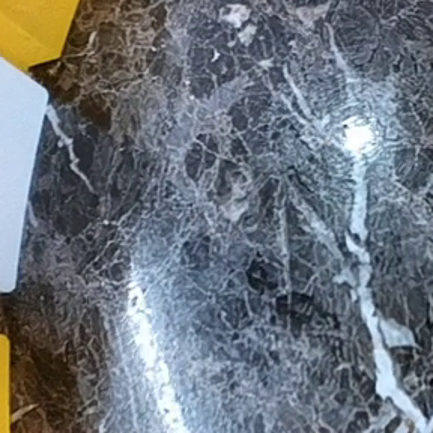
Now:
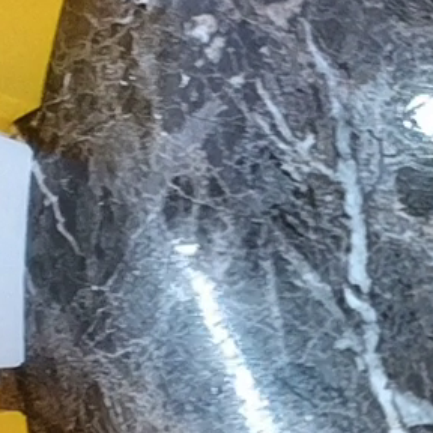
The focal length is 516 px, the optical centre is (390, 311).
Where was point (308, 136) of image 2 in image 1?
[325, 116]
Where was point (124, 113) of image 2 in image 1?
[152, 75]
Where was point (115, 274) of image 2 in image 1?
[129, 211]
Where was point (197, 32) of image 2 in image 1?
[231, 17]
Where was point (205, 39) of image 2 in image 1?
[237, 25]
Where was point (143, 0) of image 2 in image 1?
out of view
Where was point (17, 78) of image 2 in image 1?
[46, 27]
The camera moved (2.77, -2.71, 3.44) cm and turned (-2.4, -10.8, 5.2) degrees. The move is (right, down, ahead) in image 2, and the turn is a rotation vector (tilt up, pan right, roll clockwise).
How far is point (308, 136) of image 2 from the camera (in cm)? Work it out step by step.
Match in image 1: (325, 116)
Lens distortion: too large to triangulate
Depth by eye ~ 14.7 cm
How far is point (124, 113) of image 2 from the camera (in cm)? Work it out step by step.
Match in image 1: (152, 75)
Lens distortion: too large to triangulate
Depth by eye ~ 17.4 cm
